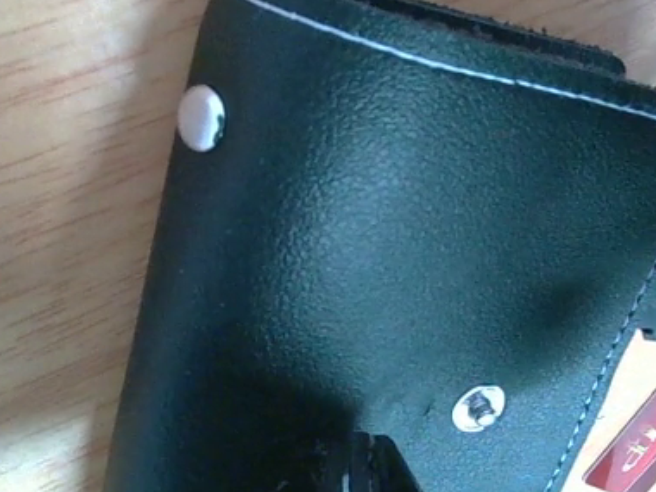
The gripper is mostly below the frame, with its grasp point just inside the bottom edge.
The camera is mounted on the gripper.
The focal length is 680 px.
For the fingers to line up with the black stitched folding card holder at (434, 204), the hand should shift 0.01 m right.
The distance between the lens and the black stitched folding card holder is 0.08 m.
